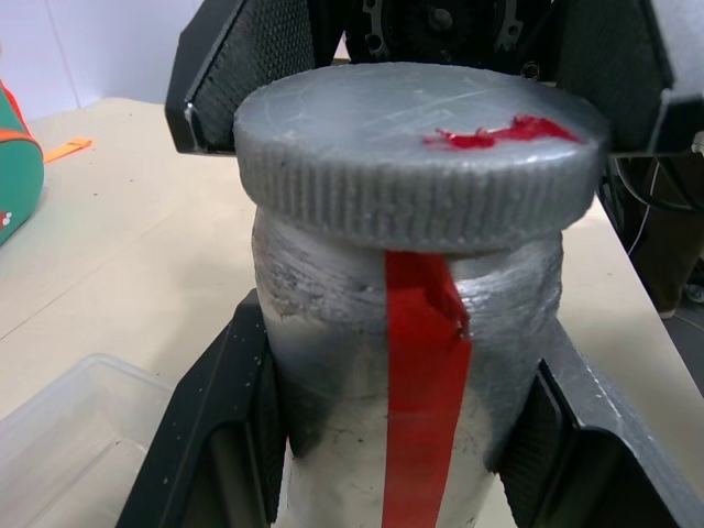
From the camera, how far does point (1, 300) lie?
30.0cm

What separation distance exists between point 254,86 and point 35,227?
0.413 m

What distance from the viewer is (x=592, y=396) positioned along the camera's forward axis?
60 mm

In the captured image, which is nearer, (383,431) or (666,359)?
(383,431)

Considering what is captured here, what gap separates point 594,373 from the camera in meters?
0.064

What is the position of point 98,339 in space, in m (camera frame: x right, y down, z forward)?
(-0.158, 0.046, 0.268)

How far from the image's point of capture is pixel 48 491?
184 mm

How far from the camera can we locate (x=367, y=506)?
0.070 m

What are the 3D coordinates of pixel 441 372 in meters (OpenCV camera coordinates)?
(0.011, 0.014, 0.055)

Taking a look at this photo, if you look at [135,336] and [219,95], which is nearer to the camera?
[219,95]

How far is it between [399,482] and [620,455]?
0.100 feet

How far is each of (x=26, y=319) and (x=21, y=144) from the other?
155mm

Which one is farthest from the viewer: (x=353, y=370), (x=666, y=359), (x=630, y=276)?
(x=630, y=276)

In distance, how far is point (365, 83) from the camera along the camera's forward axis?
6.5 centimetres

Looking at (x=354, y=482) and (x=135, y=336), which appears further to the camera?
(x=135, y=336)

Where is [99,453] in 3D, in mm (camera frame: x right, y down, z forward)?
(-117, 87, 199)

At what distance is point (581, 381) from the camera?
6.2cm

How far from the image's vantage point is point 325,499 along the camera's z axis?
0.242 feet

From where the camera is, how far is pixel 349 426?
0.061 m

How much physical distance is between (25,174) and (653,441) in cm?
43.8

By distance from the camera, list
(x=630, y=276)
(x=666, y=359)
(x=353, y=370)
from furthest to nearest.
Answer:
(x=630, y=276), (x=666, y=359), (x=353, y=370)
